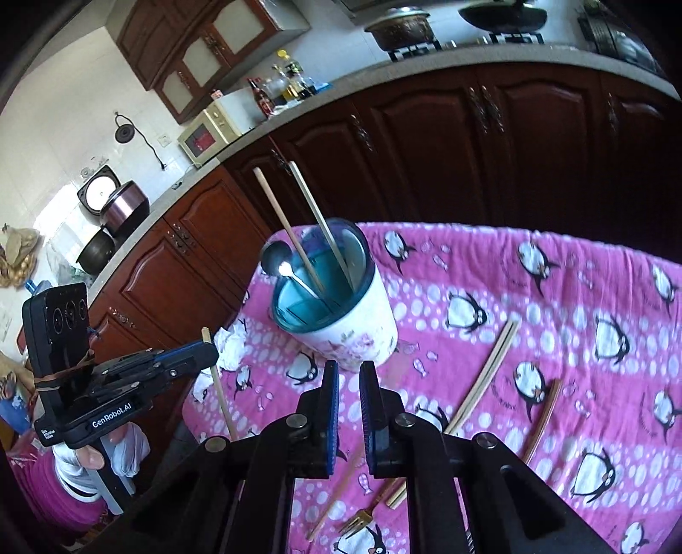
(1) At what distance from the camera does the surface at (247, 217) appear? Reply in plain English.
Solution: Roughly 1279 mm.
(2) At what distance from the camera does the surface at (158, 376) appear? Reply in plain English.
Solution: Roughly 140 mm.
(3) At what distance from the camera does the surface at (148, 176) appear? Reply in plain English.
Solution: Roughly 1155 mm.
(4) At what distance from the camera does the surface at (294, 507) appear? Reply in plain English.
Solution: Roughly 224 mm.
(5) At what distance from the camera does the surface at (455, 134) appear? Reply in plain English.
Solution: Roughly 629 mm.
